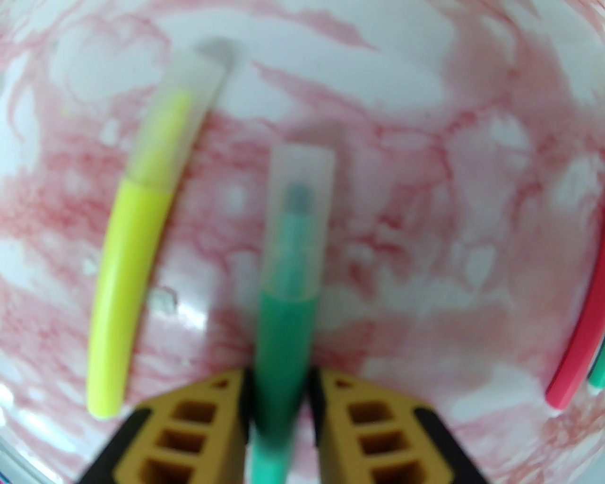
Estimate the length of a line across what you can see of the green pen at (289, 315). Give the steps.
Actual size ~ 1.4 cm
Opposite edges: (259, 312), (315, 318)
Size in pixels = sqrt((315 - 259)**2 + (318 - 312)**2) = 56 px
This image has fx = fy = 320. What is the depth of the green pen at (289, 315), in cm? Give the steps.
Depth = focal length * actual size / size in pixels = 320 * 1.4 / 56 = 8.0 cm
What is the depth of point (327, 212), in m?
0.079
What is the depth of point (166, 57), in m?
0.077
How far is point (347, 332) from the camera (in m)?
0.088
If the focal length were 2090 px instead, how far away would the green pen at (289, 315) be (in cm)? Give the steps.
Depth = focal length * actual size / size in pixels = 2090 * 1.4 / 56 = 52.2 cm
